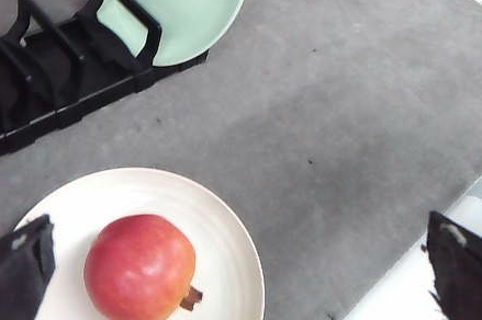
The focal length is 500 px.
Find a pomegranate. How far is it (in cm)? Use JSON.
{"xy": [141, 260], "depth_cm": 34.3}
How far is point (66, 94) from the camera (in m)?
0.472
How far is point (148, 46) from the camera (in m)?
0.516
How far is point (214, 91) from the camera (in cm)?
56.6
